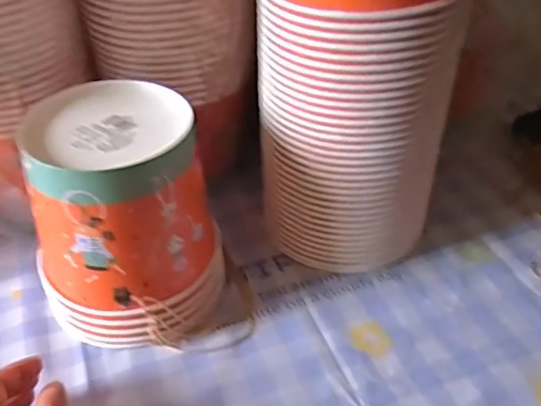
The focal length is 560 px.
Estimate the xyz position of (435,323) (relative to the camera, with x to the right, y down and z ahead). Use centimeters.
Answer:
(14.8, 10.8, 51.0)

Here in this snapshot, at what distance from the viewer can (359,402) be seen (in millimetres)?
451

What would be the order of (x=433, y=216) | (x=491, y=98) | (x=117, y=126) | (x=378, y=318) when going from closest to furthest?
1. (x=117, y=126)
2. (x=378, y=318)
3. (x=433, y=216)
4. (x=491, y=98)

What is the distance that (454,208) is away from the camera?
0.63 metres

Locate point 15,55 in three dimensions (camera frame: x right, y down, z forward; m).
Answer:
(-0.215, -0.124, 0.466)

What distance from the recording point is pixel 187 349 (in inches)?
19.32

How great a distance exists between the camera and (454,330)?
504 mm

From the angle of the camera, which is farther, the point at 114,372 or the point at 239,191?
the point at 239,191

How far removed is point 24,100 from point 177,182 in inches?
6.98

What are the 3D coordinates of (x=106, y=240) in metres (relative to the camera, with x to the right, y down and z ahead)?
(-0.124, 0.028, 0.420)

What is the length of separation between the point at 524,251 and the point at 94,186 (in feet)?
1.41

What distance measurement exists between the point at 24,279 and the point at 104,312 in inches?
5.70

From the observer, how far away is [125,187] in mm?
404

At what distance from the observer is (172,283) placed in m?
0.46

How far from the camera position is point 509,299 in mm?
533

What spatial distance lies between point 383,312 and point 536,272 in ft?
0.53

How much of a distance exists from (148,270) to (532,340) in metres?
0.33

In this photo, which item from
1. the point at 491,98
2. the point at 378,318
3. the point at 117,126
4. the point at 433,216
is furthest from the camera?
the point at 491,98

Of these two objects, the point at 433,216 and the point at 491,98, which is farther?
the point at 491,98

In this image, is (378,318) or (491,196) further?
(491,196)

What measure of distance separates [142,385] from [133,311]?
62mm

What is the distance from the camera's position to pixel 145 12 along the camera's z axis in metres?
0.48

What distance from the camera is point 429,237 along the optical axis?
23.43 inches
